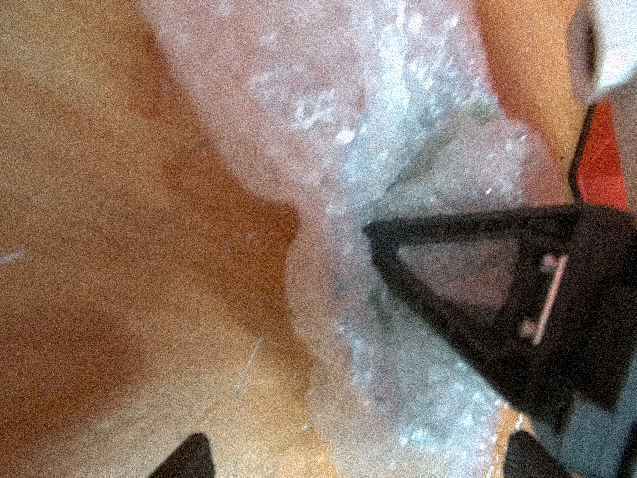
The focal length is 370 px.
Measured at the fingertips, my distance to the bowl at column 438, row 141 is 10.4 cm.
